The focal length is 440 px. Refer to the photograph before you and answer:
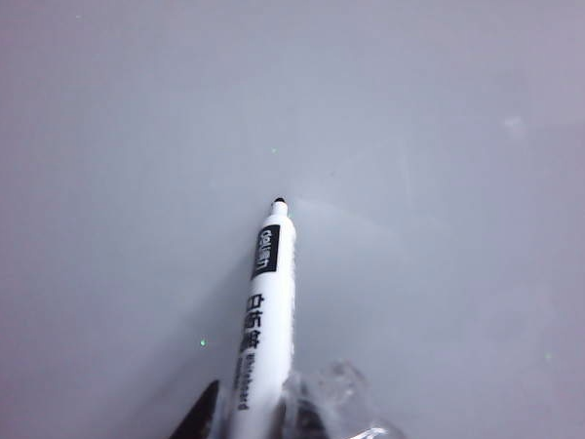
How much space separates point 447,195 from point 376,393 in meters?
0.087

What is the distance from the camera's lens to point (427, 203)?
17.5 cm

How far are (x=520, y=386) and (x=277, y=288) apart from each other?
113 millimetres

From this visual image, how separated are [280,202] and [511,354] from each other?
109 millimetres

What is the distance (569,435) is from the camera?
0.172 meters

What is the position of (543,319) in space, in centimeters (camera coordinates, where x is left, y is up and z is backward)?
(-9.6, -3.8, -17.0)

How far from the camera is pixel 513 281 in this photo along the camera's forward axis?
0.559ft

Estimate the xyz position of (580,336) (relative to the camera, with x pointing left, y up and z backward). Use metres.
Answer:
(-0.109, -0.044, -0.167)

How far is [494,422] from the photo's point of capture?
17.9 cm

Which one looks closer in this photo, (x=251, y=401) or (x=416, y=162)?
(x=251, y=401)

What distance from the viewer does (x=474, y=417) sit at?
180 mm

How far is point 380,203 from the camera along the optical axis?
0.179 meters

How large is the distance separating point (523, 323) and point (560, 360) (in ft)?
0.065

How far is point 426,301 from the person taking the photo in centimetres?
17.8

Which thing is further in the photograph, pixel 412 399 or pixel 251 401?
pixel 412 399

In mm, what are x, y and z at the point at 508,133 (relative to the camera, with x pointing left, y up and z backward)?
(-81, 32, -166)

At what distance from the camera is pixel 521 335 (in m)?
0.172

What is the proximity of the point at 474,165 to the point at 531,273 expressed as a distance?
47 millimetres

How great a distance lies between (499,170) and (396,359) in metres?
0.086

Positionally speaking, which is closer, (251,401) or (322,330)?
(251,401)

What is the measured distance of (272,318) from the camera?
4.81 inches
